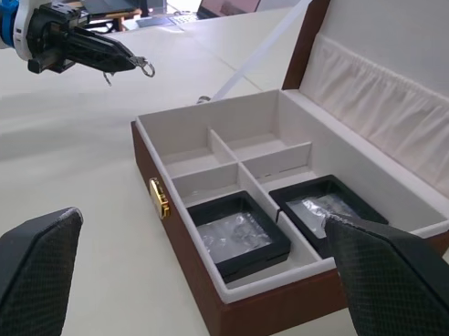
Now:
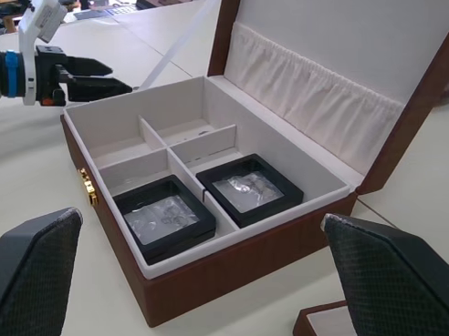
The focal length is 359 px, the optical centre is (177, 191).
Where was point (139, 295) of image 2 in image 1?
[210, 317]
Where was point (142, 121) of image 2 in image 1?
[212, 132]
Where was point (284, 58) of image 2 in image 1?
[374, 75]
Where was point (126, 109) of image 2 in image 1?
[197, 119]
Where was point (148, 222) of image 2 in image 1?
[218, 239]
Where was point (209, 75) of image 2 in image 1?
[284, 88]
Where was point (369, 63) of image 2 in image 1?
out of view
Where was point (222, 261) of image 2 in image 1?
[304, 291]
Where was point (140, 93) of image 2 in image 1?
[212, 104]
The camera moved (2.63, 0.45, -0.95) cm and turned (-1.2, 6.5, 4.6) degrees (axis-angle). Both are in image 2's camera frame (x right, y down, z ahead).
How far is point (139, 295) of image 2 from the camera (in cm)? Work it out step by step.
Same point in image 1: (210, 317)
Lens distortion: small
Corrected for the turn = (210, 317) rotated by (1.2, -6.5, -4.6) degrees = (179, 307)
Disparity in x = 179 − 139 = 40 px
Pixels from centre = 179 − 177 = 2 px
Depth = (focal length × move right − pixels from centre × move ahead) ÷ disparity = (359 × 2.63 − 2 × (-0.95)) ÷ 40 = (944.17 − (-1.9)) ÷ 40 = 946.07 ÷ 40 = 23.7 cm
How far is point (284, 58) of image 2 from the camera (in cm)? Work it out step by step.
Same point in image 1: (374, 75)
Lens distortion: small
Corrected for the turn = (374, 75) rotated by (1.2, -6.5, -4.6) degrees = (316, 60)
Disparity in x = 316 − 284 = 32 px
Pixels from centre = 316 − 177 = 139 px
Depth = (focal length × move right − pixels from centre × move ahead) ÷ disparity = (359 × 2.63 − 139 × (-0.95)) ÷ 32 = (944.17 − (-132.05)) ÷ 32 = 1076.22 ÷ 32 = 33.6 cm
